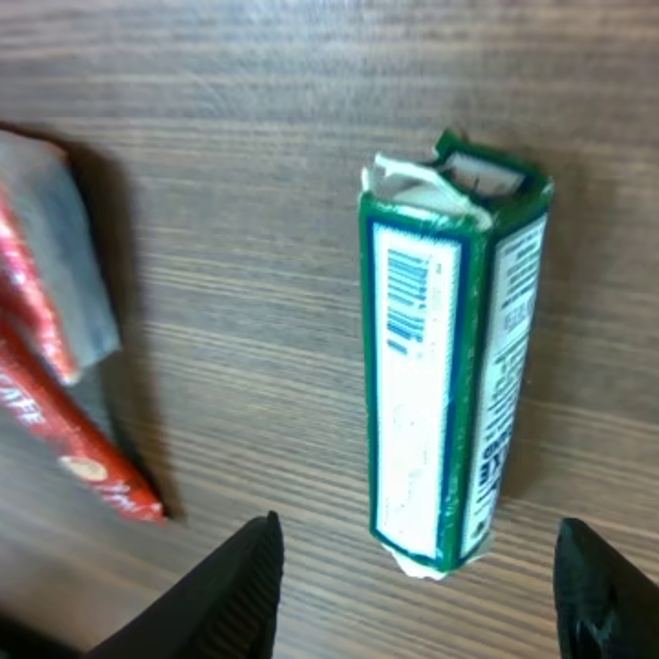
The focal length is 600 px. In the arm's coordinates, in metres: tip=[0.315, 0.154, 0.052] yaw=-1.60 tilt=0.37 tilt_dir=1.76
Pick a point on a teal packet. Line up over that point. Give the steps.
Teal packet: pixel (453, 211)
Spot straight below the gripper: (475, 423)
Offset right in the picture ≈ -0.005 m
Offset up in the picture ≈ 0.045 m
Picture right, in the arm's axes = (cos(yaw), sin(yaw)) = (cos(-1.60), sin(-1.60)) = (-0.029, -1.000)
Picture up, in the arm's axes = (-sin(yaw), cos(yaw)) = (1.000, -0.029)
Move = offset right × picture right + offset up × picture up = -0.005 × (-0.029, -1.000) + 0.045 × (1.000, -0.029) = (0.045, 0.004) m
Target = tip + move = (0.315, 0.154) + (0.045, 0.004) = (0.360, 0.158) m
Distance to move = √(0.045² + 0.004²) = 0.045 m
Already lined up (within 0.02 m)? 0.045 ≥ 0.02, so no
